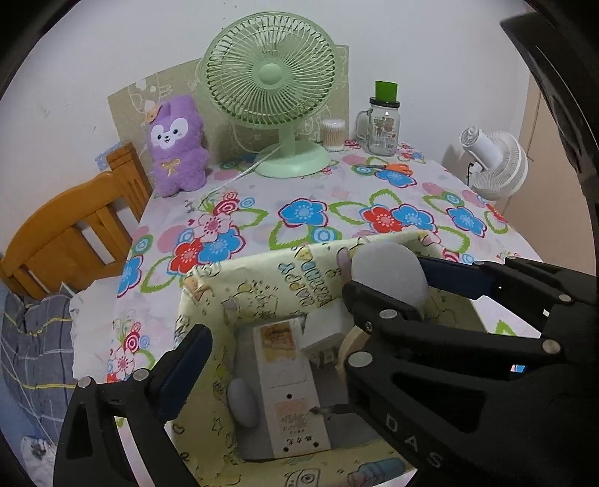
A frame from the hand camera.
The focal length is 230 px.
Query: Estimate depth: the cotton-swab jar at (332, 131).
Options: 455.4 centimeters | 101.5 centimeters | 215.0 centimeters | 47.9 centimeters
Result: 47.9 centimeters
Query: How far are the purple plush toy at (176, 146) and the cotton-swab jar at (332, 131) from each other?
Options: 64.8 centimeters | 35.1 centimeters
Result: 35.1 centimeters
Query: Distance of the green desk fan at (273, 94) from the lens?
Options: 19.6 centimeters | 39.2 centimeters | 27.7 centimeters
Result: 27.7 centimeters
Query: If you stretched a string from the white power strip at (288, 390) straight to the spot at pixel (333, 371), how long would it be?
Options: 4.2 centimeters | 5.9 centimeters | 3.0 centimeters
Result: 4.2 centimeters
